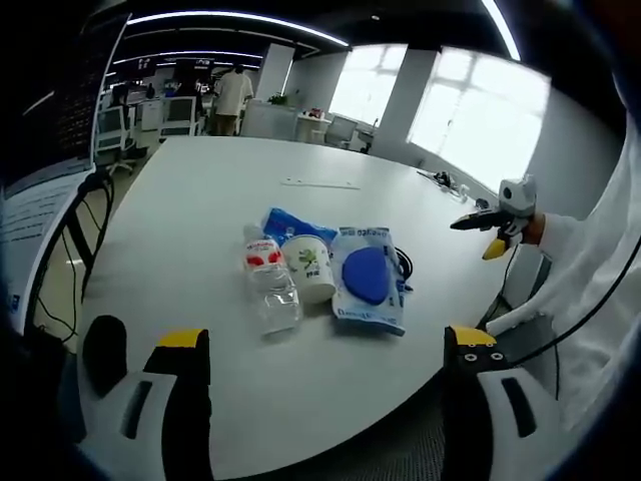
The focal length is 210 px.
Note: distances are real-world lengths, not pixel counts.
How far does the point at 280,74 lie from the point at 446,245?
6038 mm

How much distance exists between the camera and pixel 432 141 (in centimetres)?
241.9

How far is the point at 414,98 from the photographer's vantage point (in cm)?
242.5

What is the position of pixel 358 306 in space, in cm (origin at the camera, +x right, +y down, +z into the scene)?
(4.5, 9.8, 29.2)

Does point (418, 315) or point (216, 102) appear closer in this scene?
point (418, 315)

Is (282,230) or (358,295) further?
(282,230)

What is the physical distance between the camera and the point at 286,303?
237 mm

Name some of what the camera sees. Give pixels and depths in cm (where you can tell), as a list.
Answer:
- paper cup [310, 266]: 27.0 cm
- clear plastic bottle [270, 284]
- thin white strip [321, 183]: 66.8 cm
- white table [200, 200]: 40.6 cm
- blue packet [292, 222]: 38.8 cm

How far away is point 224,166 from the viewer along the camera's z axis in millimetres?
588

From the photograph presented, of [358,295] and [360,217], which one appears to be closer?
[358,295]

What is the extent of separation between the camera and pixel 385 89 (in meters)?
2.90

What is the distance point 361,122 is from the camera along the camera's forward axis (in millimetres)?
3440

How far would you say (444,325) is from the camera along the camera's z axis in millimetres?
315

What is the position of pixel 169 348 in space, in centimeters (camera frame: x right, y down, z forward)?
(-7.2, 5.0, 6.6)

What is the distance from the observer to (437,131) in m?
2.32

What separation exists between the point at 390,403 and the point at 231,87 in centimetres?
300.3

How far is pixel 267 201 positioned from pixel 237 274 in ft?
0.78

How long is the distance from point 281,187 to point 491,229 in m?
1.21
